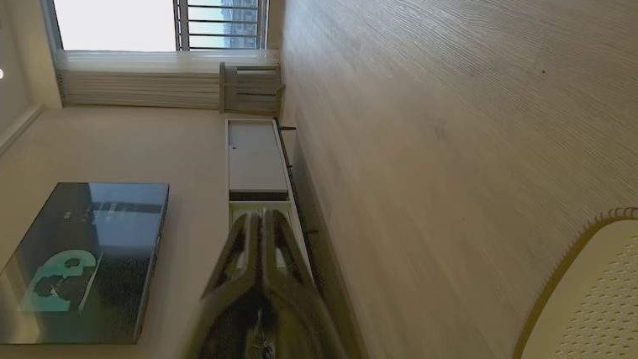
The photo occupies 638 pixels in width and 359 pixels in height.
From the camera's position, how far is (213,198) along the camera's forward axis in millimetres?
2748

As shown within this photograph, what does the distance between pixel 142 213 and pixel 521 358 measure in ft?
7.488

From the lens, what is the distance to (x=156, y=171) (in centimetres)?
300.5

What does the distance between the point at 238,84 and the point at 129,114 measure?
1155 mm

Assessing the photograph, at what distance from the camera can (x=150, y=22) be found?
4059 millimetres

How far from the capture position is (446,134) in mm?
987

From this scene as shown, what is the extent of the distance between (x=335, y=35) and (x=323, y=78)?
0.288 m

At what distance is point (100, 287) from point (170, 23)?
311.3 centimetres

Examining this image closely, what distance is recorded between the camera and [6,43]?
347.7 cm

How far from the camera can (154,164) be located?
308.7 cm

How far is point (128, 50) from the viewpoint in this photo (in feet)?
13.696

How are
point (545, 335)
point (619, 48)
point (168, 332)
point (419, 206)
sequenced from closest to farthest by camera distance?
point (545, 335), point (619, 48), point (419, 206), point (168, 332)

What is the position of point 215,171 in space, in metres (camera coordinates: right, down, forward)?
(-0.775, -0.061, 3.039)

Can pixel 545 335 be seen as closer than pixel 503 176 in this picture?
Yes

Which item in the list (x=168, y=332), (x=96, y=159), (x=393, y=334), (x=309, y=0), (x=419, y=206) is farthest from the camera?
(x=96, y=159)

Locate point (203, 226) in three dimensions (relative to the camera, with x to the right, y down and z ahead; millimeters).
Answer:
(-720, 295, 2523)

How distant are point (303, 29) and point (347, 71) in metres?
1.151

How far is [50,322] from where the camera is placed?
173.1 cm

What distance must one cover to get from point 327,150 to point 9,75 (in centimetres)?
344.3

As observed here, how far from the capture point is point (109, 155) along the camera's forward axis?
3.172 metres

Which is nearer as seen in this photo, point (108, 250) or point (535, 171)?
point (535, 171)

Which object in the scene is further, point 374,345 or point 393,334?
point 374,345

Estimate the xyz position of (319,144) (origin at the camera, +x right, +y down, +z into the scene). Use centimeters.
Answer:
(0.1, -19.1, 225.9)
